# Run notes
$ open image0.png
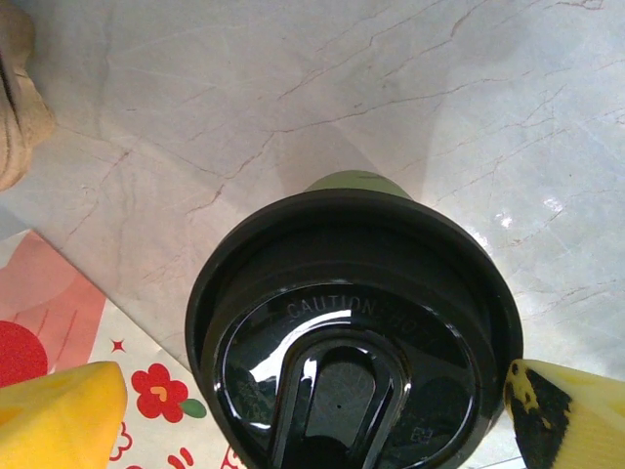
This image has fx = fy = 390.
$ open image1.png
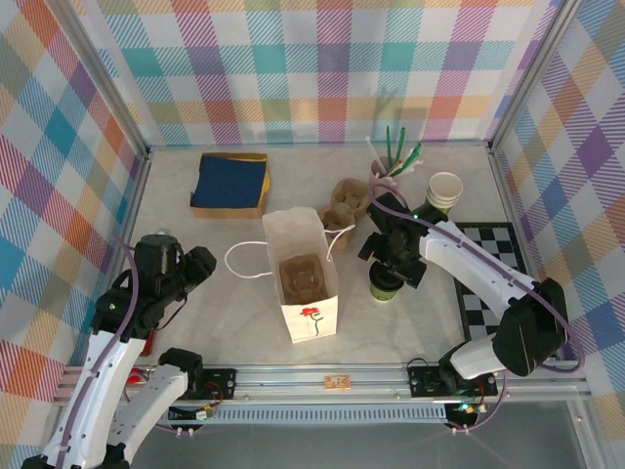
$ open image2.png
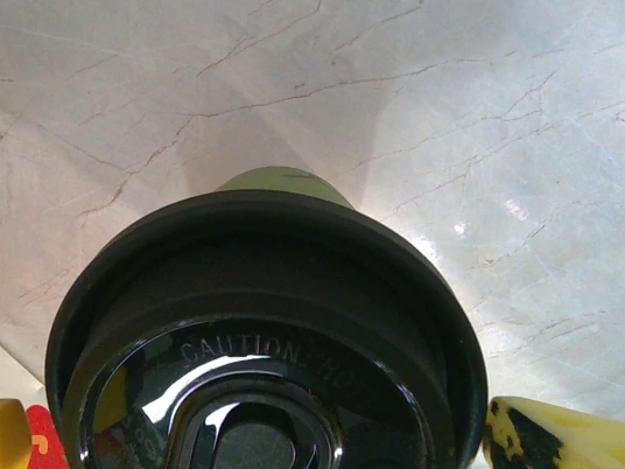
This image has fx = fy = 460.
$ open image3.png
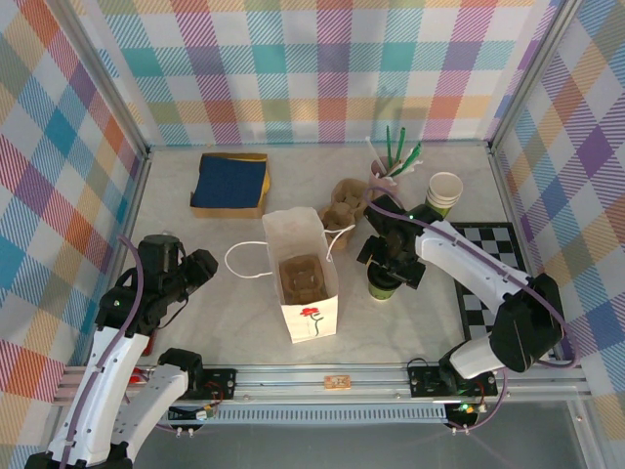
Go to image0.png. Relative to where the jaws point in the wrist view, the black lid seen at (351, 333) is 1.7 centimeters up.
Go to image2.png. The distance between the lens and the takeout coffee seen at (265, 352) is 7.8 centimeters.
